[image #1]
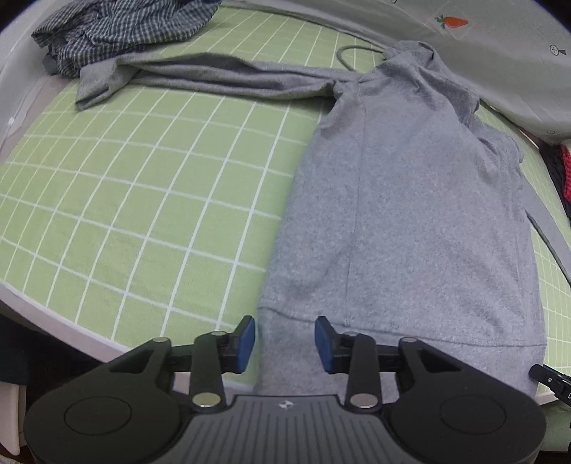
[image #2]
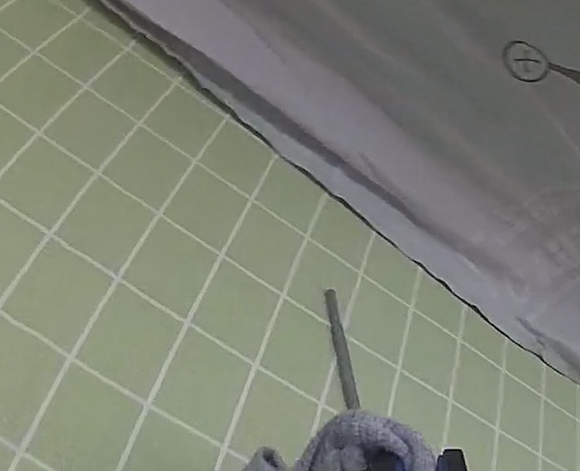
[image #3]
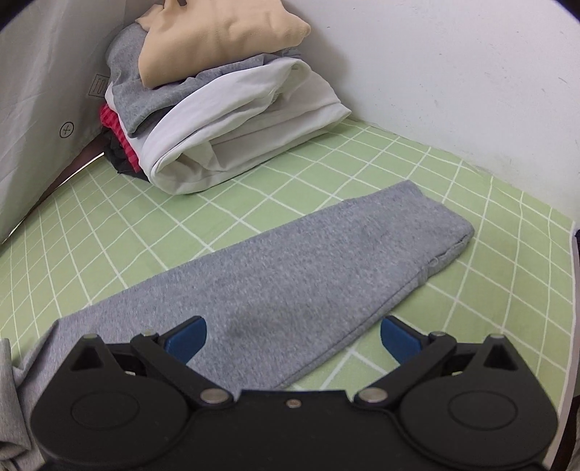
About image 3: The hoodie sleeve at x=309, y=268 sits 20 centimetres from the camera.
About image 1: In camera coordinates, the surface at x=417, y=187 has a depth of 26 centimetres.
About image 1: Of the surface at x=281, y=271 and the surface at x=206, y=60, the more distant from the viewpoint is the surface at x=206, y=60.
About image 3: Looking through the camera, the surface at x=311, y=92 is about 28 centimetres away.
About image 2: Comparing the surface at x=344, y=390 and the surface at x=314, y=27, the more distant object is the surface at x=314, y=27.
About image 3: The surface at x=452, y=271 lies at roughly 19 centimetres from the camera.
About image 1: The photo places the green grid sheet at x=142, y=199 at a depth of 21 centimetres.
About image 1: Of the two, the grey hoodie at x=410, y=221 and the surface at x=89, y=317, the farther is the grey hoodie at x=410, y=221.
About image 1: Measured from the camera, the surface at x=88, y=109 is 24 centimetres away.
